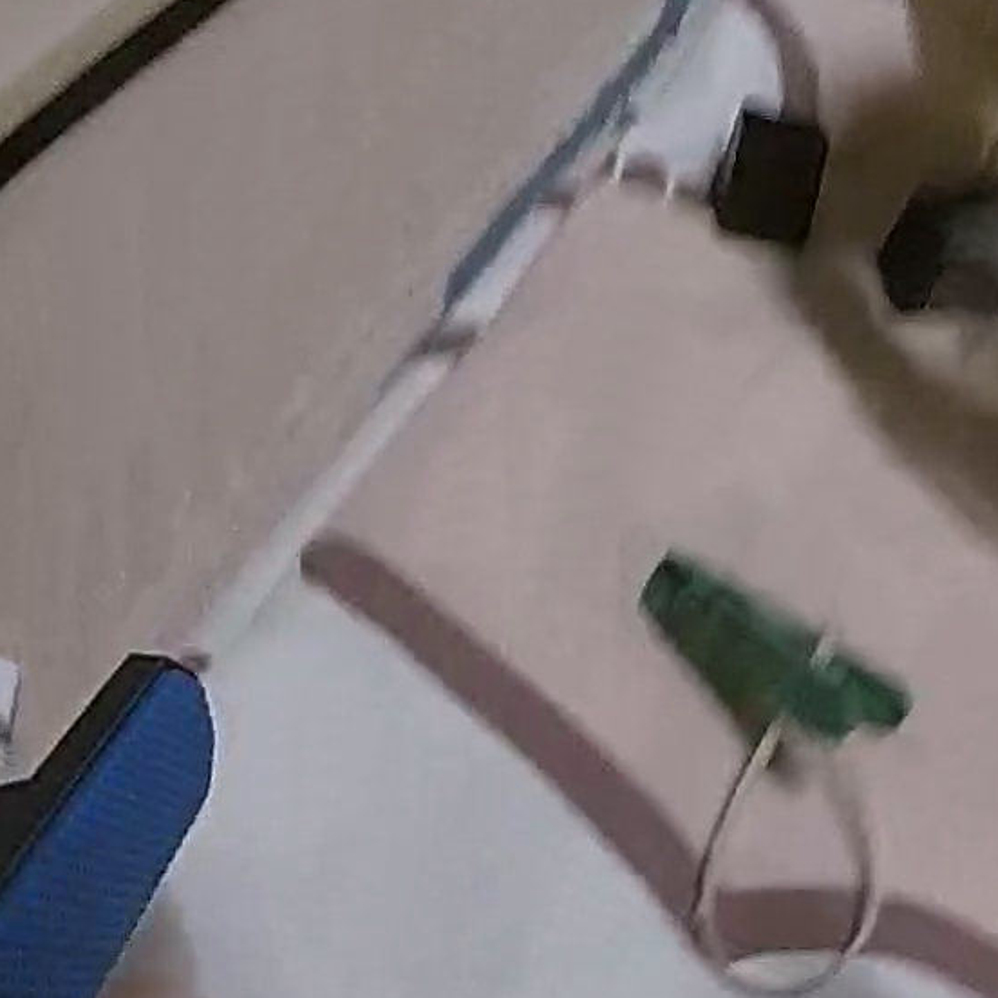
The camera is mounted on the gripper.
Query: Is the width of the green clip at (760, 657) above 0.95 cm? Answer yes or no.
Result: Yes
